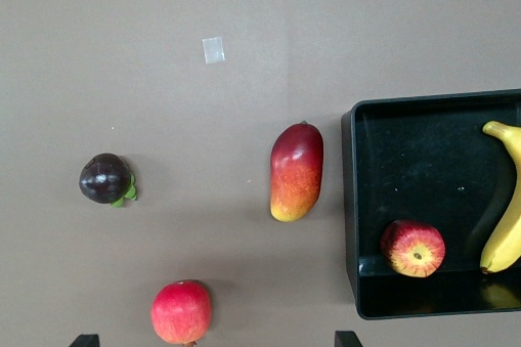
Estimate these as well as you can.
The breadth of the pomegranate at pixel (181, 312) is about 0.077 m.
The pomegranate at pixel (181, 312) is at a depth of 0.484 m.
